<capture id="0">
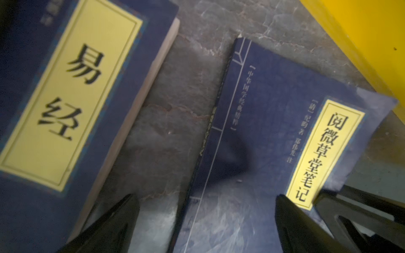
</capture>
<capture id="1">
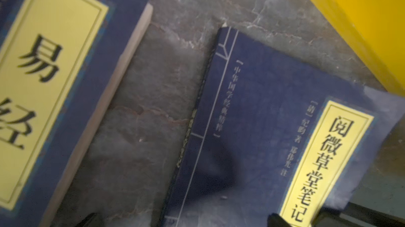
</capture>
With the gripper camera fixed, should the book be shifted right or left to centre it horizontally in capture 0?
right
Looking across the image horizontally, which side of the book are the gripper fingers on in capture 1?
right
